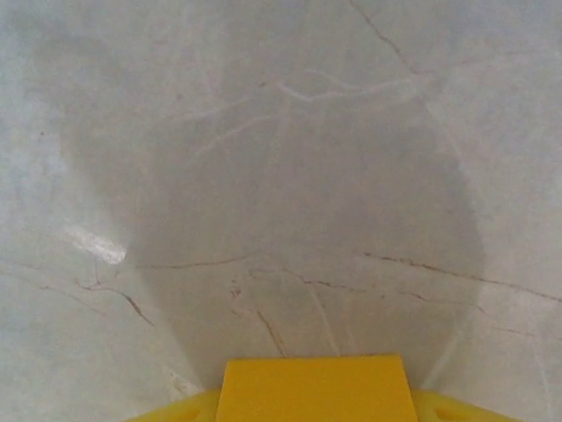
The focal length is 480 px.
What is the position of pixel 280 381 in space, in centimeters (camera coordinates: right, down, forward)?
(0.0, 2.9, 8.0)

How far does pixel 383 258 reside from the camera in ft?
0.254

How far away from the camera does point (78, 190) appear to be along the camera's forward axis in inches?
2.93

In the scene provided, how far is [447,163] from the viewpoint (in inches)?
2.78

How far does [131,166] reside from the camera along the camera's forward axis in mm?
72

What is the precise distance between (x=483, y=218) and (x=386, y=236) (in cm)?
1.6

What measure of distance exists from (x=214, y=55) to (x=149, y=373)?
58 millimetres

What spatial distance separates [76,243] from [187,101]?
0.098 feet

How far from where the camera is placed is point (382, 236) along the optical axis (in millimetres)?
76

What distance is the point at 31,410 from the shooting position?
9.3 cm

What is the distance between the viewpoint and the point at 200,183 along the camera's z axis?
7.3 centimetres

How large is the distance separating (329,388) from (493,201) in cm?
4.0

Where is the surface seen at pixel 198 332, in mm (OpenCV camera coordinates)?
(-14, 22, 85)

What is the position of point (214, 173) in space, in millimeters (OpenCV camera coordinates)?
(-10, -6, 72)

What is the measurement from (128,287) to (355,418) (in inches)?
1.68

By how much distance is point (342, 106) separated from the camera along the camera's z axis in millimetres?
68

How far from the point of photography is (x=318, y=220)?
2.95 inches

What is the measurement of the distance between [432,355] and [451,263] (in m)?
0.020
